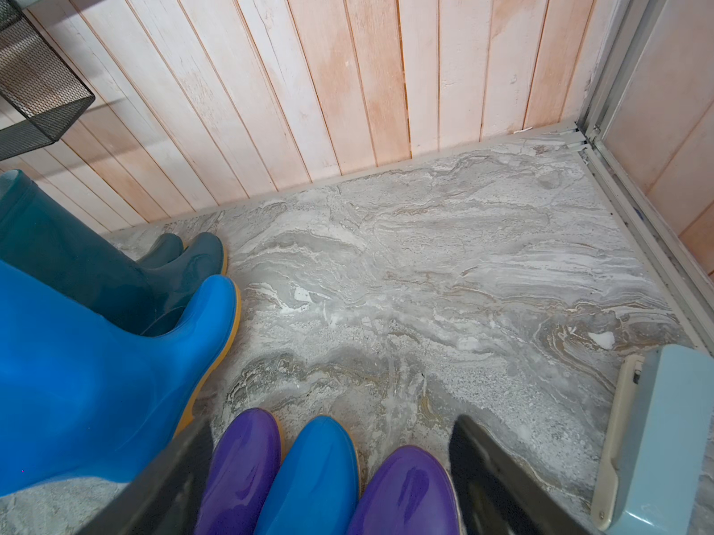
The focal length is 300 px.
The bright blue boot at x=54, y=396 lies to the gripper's left.
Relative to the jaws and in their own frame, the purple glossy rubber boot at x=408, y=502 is sixty-five millimetres to the right, two hundred two millimetres down and eighty-five millimetres forward.
